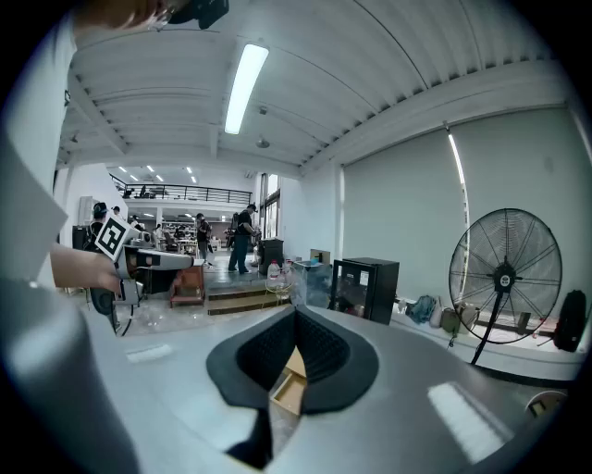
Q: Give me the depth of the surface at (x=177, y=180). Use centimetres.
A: 471cm.
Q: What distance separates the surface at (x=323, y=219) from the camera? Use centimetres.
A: 257cm.
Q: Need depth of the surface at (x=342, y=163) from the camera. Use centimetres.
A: 234cm.
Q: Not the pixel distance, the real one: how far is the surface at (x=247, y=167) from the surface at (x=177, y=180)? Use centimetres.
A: 475cm.
